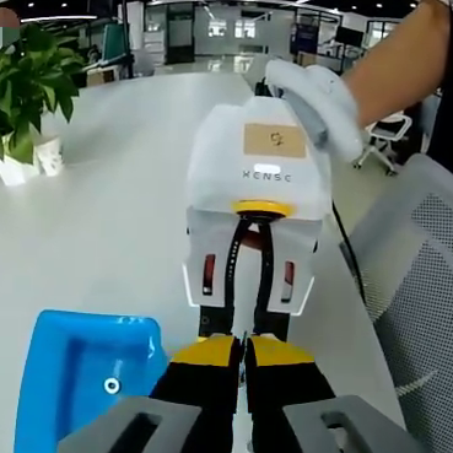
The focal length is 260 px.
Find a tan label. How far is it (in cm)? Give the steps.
Location: (264, 139)
Edge pixels: (245, 139), (305, 142)
Size in pixels = sqrt((305 - 245)**2 + (142 - 139)**2) = 60 px
Real size ~ 2.5 cm
Depth = focal length * real size / size in pixels = 260 * 2.5 / 60 = 10.8 cm
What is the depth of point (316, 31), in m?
4.472
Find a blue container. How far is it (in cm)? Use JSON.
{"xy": [79, 350], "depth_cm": 19.7}
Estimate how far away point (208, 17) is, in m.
4.498
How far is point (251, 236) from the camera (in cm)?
18.0
